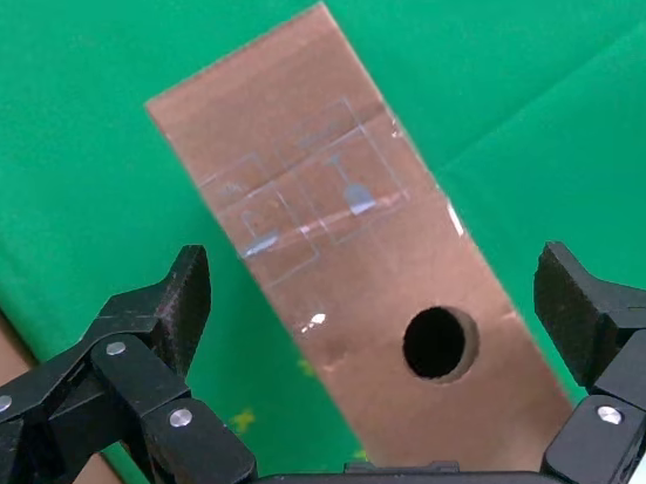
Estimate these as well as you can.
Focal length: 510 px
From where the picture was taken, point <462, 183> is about 0.39 metres away.
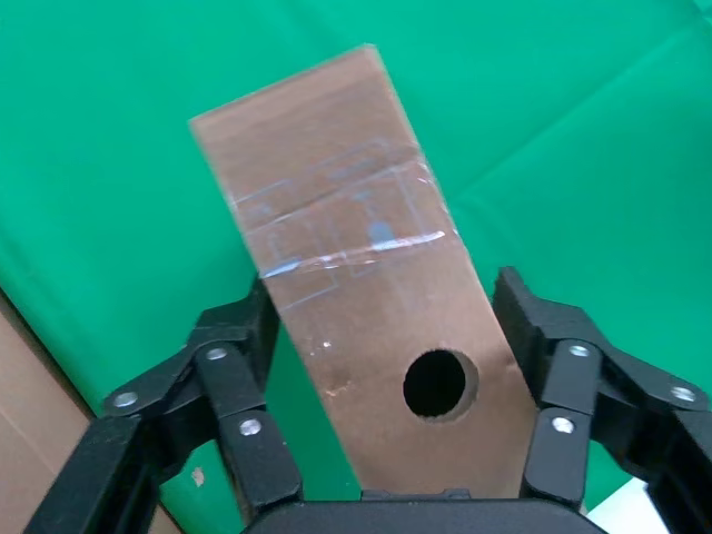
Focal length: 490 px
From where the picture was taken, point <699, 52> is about 0.40 metres away.
